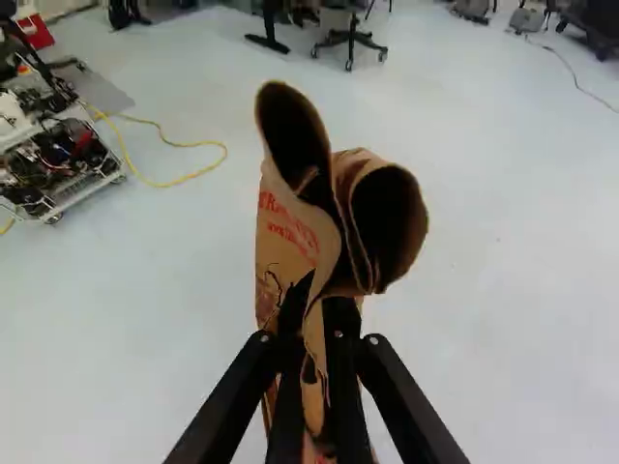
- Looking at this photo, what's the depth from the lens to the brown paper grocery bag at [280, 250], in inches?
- approx. 8.9 inches
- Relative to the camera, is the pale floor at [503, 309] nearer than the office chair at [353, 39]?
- yes
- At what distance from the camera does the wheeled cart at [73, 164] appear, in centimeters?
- approx. 104.6 centimeters
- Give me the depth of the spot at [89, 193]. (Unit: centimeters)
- approx. 109.7 centimeters
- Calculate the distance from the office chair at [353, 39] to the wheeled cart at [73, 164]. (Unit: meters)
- approx. 2.180 meters
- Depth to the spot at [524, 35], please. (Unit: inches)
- approx. 97.5 inches
